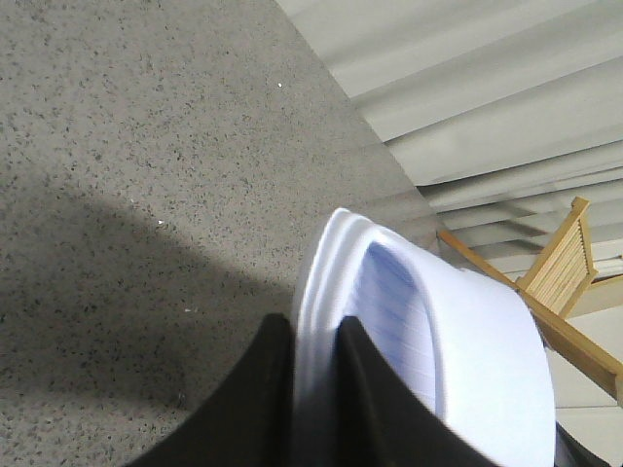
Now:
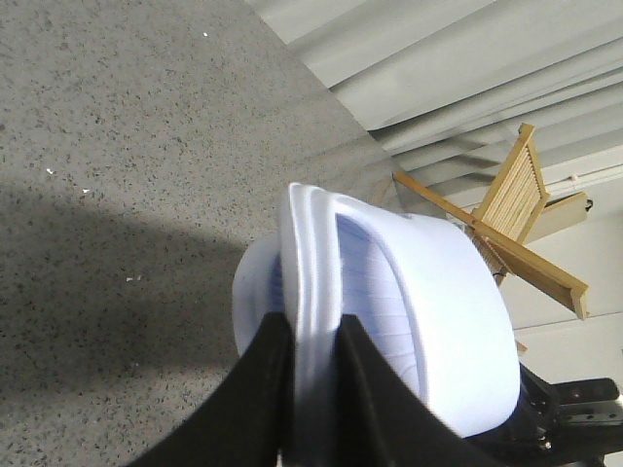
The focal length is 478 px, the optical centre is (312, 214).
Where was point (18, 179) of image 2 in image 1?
[106, 206]
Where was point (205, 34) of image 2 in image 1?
[280, 85]
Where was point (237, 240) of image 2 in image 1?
[285, 283]
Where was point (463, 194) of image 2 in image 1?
[508, 259]
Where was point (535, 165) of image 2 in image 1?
[585, 240]
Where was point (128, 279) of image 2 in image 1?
[186, 311]
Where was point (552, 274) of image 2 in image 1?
[597, 357]
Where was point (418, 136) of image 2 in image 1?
[466, 197]
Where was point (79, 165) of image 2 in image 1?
[158, 198]
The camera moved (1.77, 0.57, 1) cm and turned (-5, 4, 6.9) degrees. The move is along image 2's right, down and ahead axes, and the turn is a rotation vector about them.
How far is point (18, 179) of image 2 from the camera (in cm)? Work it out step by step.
Match in image 1: (106, 206)
Lens distortion: small
Corrected for the turn = (106, 206) rotated by (5, -4, -6.9) degrees = (62, 191)
Disparity in x = 62 - 18 = 44 px
Pixels from centre = 62 - 312 = -250 px
Depth = (focal length * move right - pixels from centre * move ahead) / disparity = (478 * 1.77 - (-250) * 1) / 44 = (846.06 - (-250)) / 44 = 1096.06 / 44 = 24.9 cm
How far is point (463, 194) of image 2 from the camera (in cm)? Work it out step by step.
Match in image 1: (508, 259)
Lens distortion: small
Corrected for the turn = (508, 259) rotated by (5, -4, -6.9) degrees = (471, 195)
Disparity in x = 471 - 463 = 8 px, too small to triangulate
Estimated depth ≈ 121.4 cm
